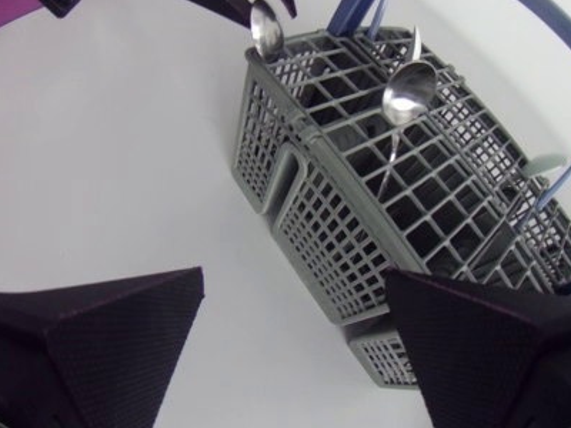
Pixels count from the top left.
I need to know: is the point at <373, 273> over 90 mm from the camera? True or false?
true
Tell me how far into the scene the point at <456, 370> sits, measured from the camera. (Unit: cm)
Depth: 6.1 cm.
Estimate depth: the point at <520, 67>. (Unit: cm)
It's 46.3 cm away.
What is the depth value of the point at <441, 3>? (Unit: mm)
Maybe 526 mm.
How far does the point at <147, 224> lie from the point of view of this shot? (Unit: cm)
It's roughly 22.7 cm from the lens.
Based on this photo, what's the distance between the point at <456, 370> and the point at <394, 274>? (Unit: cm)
Roughly 4.0 cm.
